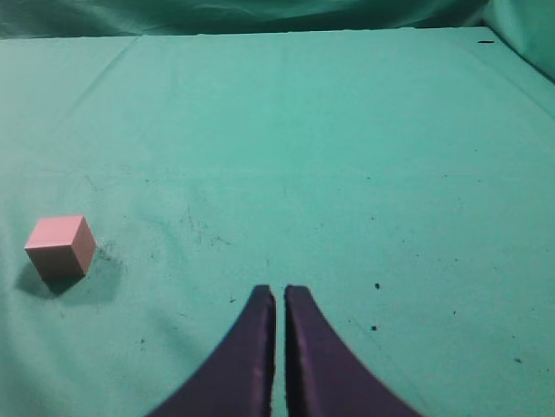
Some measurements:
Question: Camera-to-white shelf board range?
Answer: Not in this picture.

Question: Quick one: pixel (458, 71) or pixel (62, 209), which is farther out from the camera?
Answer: Pixel (458, 71).

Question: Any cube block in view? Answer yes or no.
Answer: Yes.

